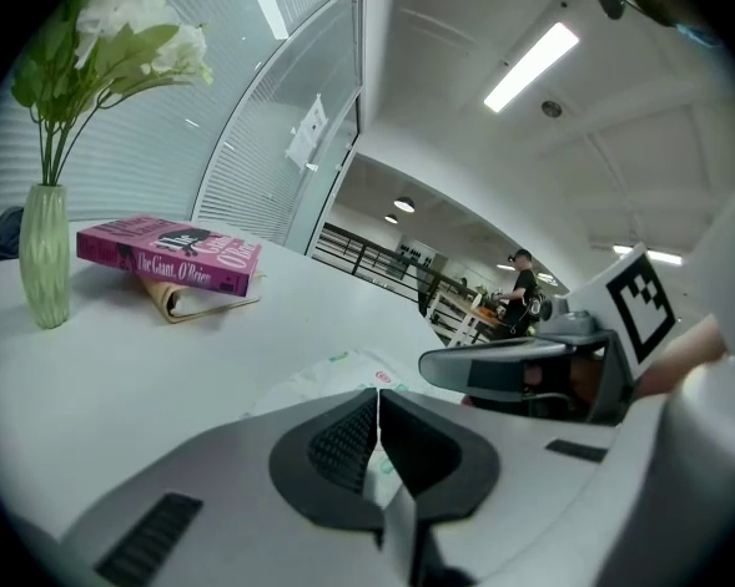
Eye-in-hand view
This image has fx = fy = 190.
**Question:** Camera distance of the point at [477, 217]? Roughly is fine.
**Answer:** Approximately 268cm.

**Question:** What's the range from the camera to the point at [247, 425]? Roughly is fine.
**Answer:** Approximately 5cm.

**Question:** I want to know how far the point at [382, 161] is from the camera. Roughly is fine.
**Answer:** Roughly 241cm from the viewpoint.

